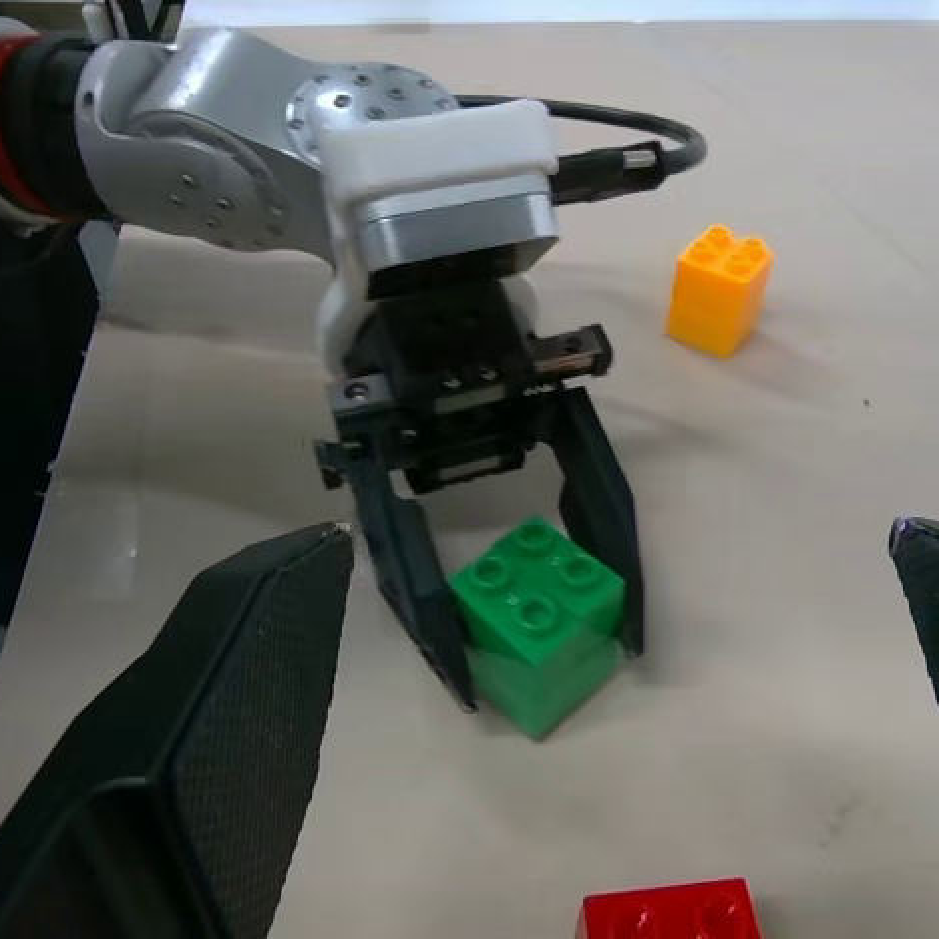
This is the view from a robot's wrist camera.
How wide does the green cube near (540, 601) measure? I need it in cm. Digits only. 4.3
What depth would a depth sensor at the camera report for the green cube near (540, 601)? I need it in cm. Digits only. 17.8
Camera distance of the yellow-orange cube near (721, 281)? I need it in cm. Digits only. 29.8
